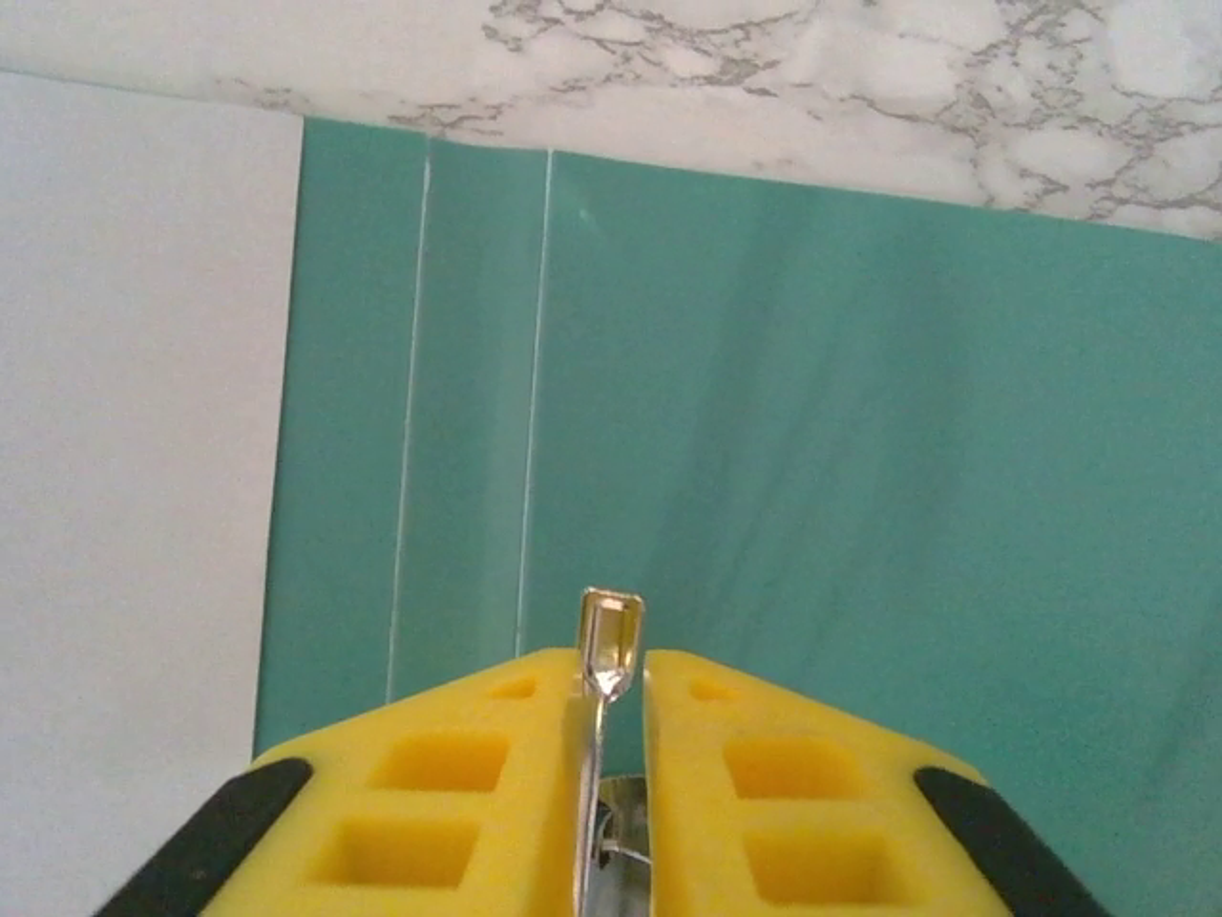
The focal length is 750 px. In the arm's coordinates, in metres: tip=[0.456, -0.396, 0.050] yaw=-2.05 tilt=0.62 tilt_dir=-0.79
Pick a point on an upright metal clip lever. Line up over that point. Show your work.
Upright metal clip lever: at (611, 631)
Spot straight below the gripper: (616, 688)
Error right in the image ≈ -0.001 m
Error up in the image ≈ 0.007 m
Image right, in the arm's axes = (cos(yaw), sin(yaw)) = (cos(-2.05), sin(-2.05)) = (-0.461, -0.887)
Image up, in the arm's axes = (-sin(yaw), cos(yaw)) = (0.887, -0.461)
Move = error right × image right + error up × image up = -0.001 × (-0.461, -0.887) + 0.007 × (0.887, -0.461) = (0.007, -0.002) m
Goal = tip + move = (0.456, -0.396) + (0.007, -0.002) = (0.463, -0.398) m
Length of the move = √(0.007² + (-0.002)²) = 0.007 m
Lined up before the move (within 0.02 m)? 0.007 < 0.02, so yes
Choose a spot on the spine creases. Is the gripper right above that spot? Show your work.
Spine creases: at (468, 383)
Spot straight below the gripper: (616, 688)
Error right in the image ≈ -0.019 m
Error up in the image ≈ 0.043 m
Image right, in the arm's axes = (cos(yaw), sin(yaw)) = (cos(-2.05), sin(-2.05)) = (-0.461, -0.887)
Image up, in the arm's axes = (-sin(yaw), cos(yaw)) = (0.887, -0.461)
Move = error right × image right + error up × image up = -0.019 × (-0.461, -0.887) + 0.043 × (0.887, -0.461) = (0.047, -0.003) m
Goal = tip + move = (0.456, -0.396) + (0.047, -0.003) = (0.503, -0.399) m
Length of the move = √(0.047² + (-0.003)²) = 0.047 m
Lined up (within 0.02 m)? 0.047 ≥ 0.02, so no
